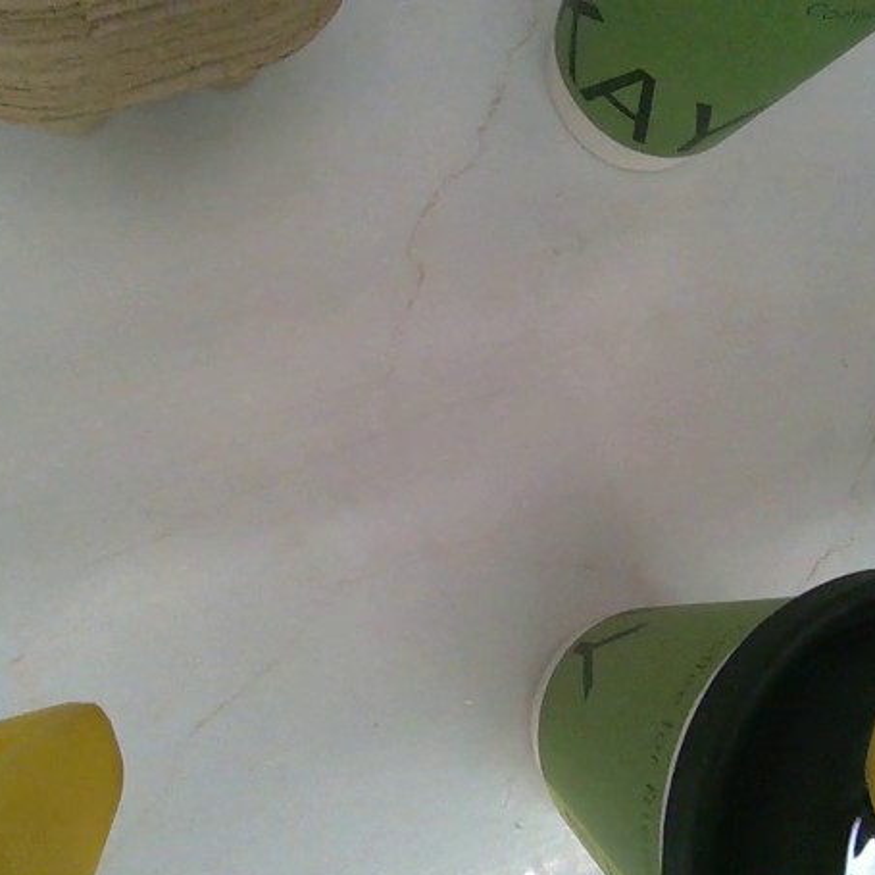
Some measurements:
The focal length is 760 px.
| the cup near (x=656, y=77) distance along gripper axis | 149 millimetres |
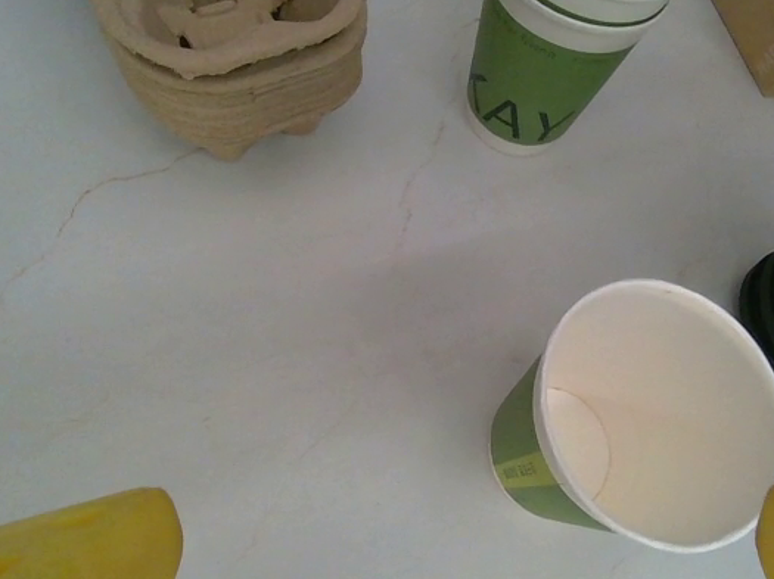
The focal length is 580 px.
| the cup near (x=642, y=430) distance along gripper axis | 141 millimetres |
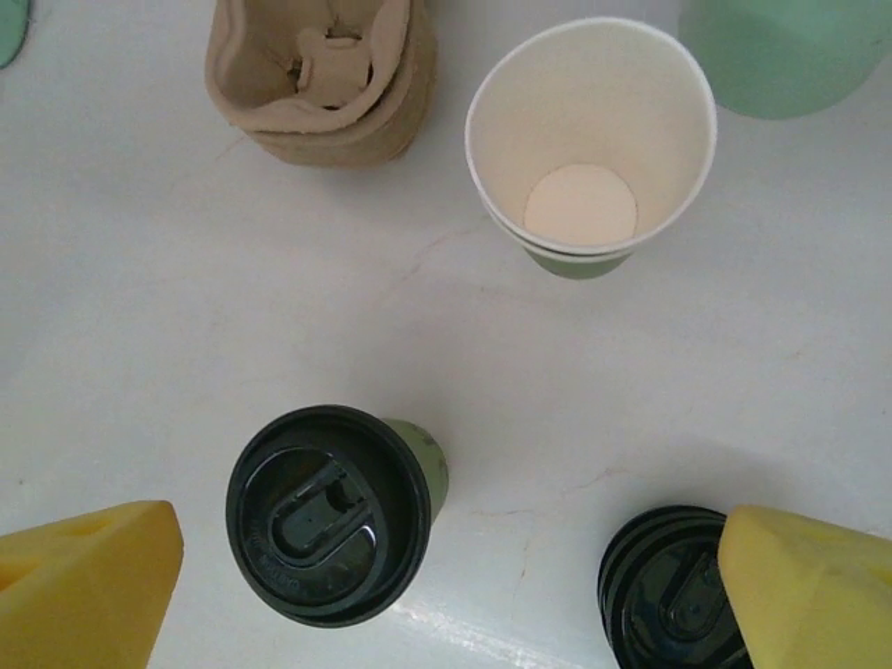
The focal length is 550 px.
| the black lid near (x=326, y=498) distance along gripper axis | 90 millimetres |
